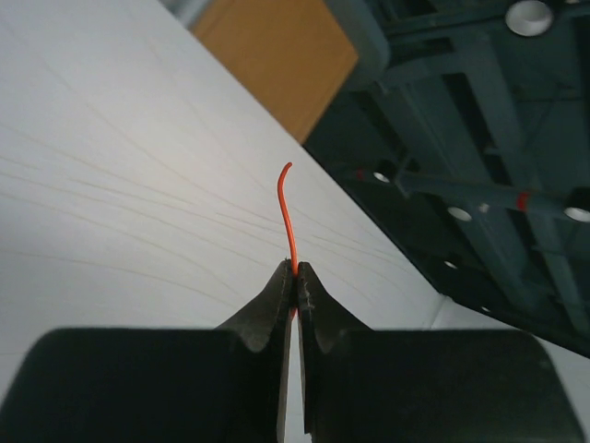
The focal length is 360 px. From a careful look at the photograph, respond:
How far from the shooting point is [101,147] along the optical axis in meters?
0.415

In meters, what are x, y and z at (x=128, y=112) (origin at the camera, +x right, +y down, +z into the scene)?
(-0.198, -0.130, 0.423)

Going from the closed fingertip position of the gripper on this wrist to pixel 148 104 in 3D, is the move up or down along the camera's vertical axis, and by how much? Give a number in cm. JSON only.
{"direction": "up", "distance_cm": 16.0}

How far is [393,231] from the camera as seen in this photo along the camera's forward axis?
3750mm

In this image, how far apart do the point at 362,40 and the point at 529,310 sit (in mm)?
3504

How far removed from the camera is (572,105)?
2.042m

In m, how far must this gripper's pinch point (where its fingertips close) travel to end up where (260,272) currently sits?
0.432

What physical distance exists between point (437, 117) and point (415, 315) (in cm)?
181.2

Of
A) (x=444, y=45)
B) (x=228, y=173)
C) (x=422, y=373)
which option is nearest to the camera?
(x=422, y=373)

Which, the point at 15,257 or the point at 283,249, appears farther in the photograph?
the point at 283,249

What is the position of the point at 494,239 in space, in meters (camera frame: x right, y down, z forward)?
(1.642, 0.138, 2.965)

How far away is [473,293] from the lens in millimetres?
4001

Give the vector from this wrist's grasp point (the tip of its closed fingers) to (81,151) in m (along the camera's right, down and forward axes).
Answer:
(-0.237, -0.098, 0.255)

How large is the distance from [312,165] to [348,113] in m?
2.421

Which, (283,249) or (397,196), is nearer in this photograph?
(283,249)

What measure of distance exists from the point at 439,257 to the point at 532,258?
2.708 ft

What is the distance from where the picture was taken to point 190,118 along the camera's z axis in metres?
0.464

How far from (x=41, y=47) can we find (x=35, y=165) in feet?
0.397

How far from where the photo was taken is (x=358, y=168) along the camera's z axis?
2873 millimetres

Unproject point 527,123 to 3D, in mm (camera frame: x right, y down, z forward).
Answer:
(1395, -599, 2151)

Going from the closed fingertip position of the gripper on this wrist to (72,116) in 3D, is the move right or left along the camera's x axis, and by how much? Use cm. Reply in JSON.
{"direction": "left", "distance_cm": 24.0}

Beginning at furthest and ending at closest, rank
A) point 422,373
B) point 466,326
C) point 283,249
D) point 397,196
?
1. point 397,196
2. point 466,326
3. point 283,249
4. point 422,373

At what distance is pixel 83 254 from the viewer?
1.401 feet

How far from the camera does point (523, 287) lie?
3.460 m

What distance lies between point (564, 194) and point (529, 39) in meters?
0.909

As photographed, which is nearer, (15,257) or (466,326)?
(15,257)

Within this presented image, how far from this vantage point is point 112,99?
41.1 centimetres
